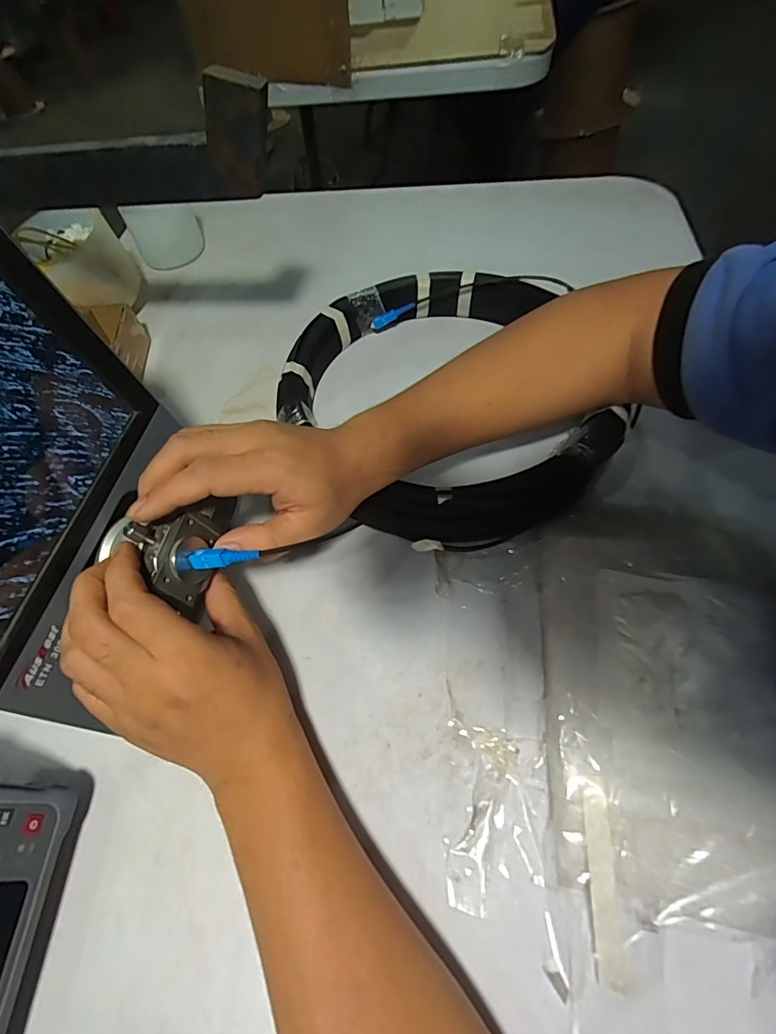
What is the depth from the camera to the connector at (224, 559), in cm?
25.9
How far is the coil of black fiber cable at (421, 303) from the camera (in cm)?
41.5
